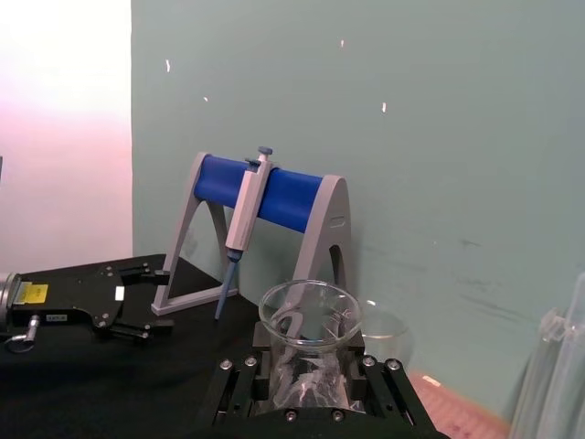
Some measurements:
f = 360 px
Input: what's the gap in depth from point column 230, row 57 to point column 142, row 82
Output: 272 mm.
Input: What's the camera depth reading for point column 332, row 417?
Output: 104 mm.
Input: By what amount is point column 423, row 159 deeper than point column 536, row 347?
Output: 71 mm.
